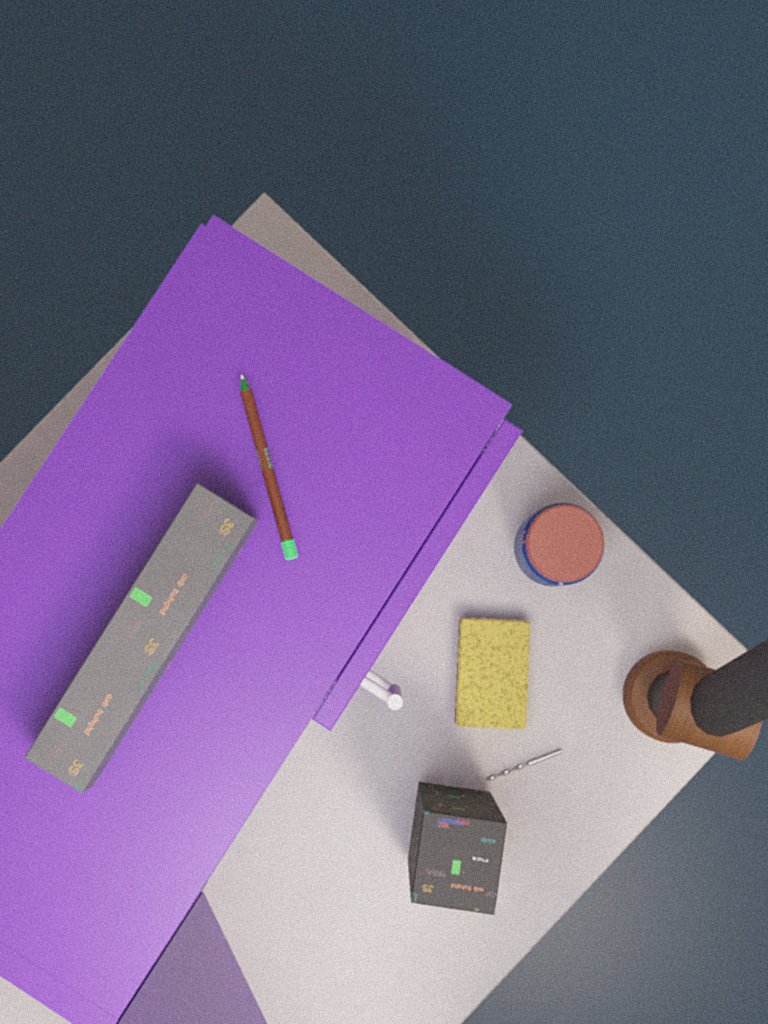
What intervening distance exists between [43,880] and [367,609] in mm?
261

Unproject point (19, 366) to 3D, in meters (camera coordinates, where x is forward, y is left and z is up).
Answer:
(2.315, 0.561, 0.224)

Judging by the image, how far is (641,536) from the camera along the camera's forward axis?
90.43 inches

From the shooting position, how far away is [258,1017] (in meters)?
1.348

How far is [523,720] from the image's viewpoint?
136.7cm

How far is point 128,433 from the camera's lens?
0.945 meters

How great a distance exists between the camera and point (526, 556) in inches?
51.63

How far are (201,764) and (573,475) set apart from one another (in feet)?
4.739

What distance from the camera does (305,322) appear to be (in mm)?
949

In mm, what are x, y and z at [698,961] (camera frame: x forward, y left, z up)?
(2257, -472, -675)

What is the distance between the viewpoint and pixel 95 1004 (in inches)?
36.35

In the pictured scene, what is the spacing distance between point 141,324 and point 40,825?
1.045 ft

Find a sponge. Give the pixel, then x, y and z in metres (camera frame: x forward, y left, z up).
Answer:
(492, 673), at (1.369, -0.099, -0.147)

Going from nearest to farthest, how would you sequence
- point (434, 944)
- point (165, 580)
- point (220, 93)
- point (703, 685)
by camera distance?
1. point (165, 580)
2. point (703, 685)
3. point (434, 944)
4. point (220, 93)

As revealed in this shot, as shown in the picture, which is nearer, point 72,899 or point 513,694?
point 72,899

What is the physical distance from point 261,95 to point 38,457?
3.658ft

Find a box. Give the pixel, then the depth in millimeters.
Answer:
(456,848), 1189 millimeters

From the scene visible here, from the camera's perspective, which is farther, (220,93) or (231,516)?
(220,93)

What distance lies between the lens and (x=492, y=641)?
1.371 metres
